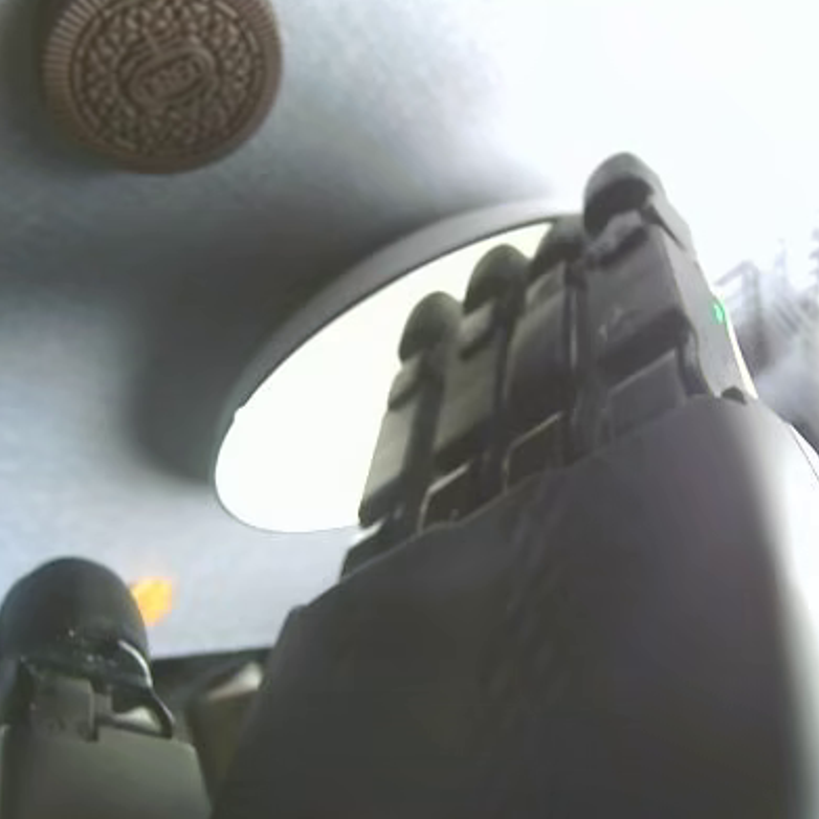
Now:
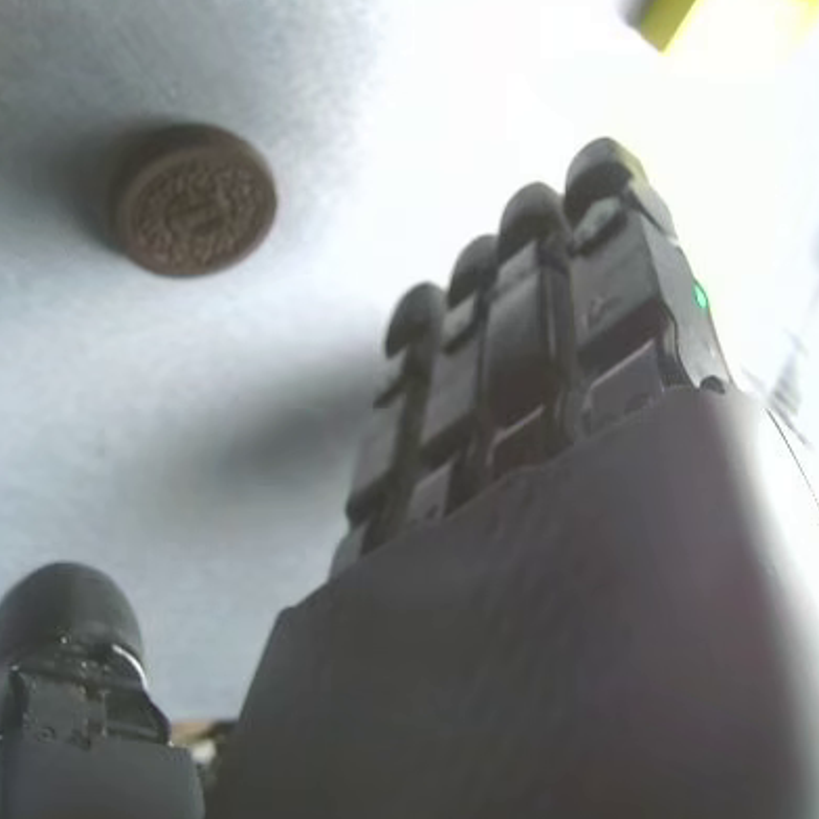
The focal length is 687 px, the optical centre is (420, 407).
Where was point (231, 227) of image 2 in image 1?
[220, 93]
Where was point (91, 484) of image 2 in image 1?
[105, 435]
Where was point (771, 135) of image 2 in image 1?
out of view
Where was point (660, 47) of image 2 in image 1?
out of view
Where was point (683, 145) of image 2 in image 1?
out of view
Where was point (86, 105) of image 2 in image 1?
out of view
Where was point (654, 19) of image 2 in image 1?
out of view
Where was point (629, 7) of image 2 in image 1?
out of view
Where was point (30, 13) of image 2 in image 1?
out of view
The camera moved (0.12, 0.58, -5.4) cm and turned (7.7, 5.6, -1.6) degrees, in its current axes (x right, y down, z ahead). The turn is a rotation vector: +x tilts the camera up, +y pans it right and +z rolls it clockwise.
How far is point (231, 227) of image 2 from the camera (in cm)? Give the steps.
In image 1: (220, 93)
Lens distortion: small
Corrected for the turn = (220, 93) rotated by (-7.7, -5.6, 1.6) degrees = (165, 185)
Shift in x = 165 - 231 = -66 px
Pixels from centre = 165 - 420 = -255 px
Depth = (focal length * move right - pixels from centre * move ahead) / shift = (687 * 0.12 - (-255) * (-5.4)) / (-66) = (82.44 - 1377) / (-66) = -1294.56 / (-66) = 19.6 cm
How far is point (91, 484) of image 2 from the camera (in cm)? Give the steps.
In image 1: (105, 435)
Lens distortion: small
Corrected for the turn = (105, 435) rotated by (-7.7, -5.6, 1.6) degrees = (12, 522)
Shift in x = 12 - 91 = -79 px
Pixels from centre = 12 - 420 = -408 px
Depth = (focal length * move right - pixels from centre * move ahead) / shift = (687 * 0.12 - (-408) * (-5.4)) / (-79) = (82.44 - 2203.2) / (-79) = -2120.76 / (-79) = 26.8 cm
